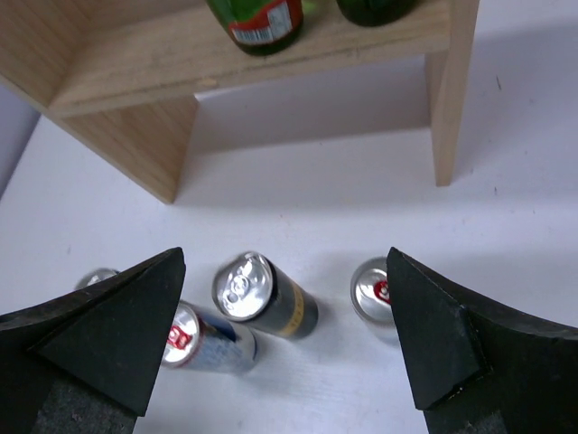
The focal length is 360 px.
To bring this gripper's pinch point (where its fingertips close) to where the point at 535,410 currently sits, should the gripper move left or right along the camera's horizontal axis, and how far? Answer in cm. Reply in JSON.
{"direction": "right", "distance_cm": 4.6}

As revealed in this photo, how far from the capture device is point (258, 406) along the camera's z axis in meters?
0.379

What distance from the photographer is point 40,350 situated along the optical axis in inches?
2.68

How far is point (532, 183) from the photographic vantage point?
15.41 inches

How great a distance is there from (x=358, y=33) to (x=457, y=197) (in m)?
0.232

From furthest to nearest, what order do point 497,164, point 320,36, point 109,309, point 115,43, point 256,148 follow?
point 256,148, point 497,164, point 115,43, point 320,36, point 109,309

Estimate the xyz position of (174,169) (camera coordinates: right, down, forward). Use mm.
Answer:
(-187, -70, 544)

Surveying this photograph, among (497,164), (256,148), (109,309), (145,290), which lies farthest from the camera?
(256,148)

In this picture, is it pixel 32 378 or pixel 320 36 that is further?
pixel 320 36

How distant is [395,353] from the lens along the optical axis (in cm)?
36.2

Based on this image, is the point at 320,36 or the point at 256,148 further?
the point at 256,148

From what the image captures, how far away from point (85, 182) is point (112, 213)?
10.8 cm

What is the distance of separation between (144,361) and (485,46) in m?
0.561

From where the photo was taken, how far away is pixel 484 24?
1.649ft

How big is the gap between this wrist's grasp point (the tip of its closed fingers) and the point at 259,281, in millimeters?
138

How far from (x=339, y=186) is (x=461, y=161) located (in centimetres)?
15.1

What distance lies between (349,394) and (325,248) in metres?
0.161

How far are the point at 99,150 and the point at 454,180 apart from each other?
1.377ft

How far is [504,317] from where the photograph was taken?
3.08 inches

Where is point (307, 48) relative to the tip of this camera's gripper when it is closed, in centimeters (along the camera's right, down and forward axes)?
(1.4, -14.8, 12.6)

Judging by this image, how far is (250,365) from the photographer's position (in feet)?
1.285

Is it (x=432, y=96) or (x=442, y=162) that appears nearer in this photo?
(x=442, y=162)

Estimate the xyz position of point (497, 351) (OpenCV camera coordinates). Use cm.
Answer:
(3.8, 2.6, 6.6)

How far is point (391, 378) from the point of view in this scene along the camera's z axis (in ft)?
1.158

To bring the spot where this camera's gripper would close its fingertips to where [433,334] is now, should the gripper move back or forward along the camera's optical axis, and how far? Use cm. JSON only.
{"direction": "back", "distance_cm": 5.1}

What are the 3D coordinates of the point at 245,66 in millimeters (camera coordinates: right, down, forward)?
(-42, -121, 288)

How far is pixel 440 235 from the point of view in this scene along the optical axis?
39.8 cm
